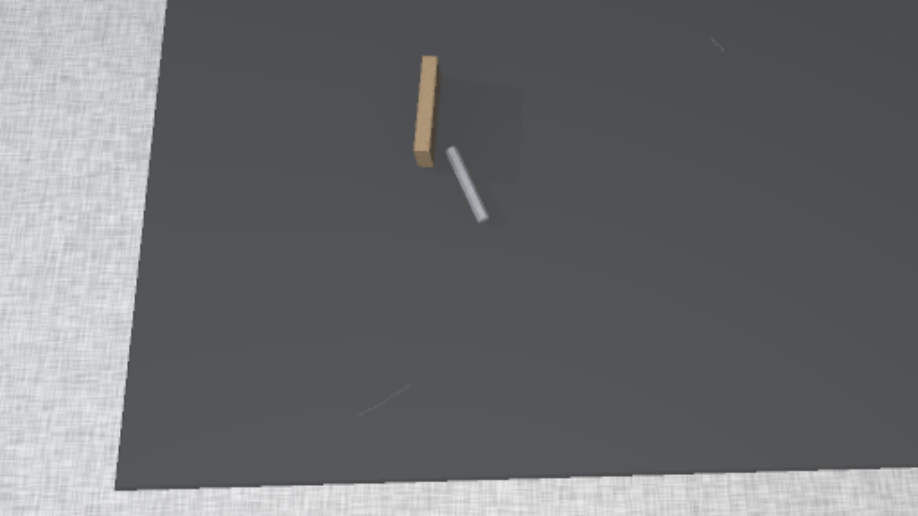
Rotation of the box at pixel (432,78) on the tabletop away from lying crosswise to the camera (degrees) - 86 degrees
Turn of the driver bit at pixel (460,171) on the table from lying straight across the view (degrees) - 67 degrees
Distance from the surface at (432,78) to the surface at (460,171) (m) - 0.060 m
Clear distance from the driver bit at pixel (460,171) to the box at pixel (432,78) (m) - 0.007 m
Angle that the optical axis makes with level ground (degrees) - 74 degrees
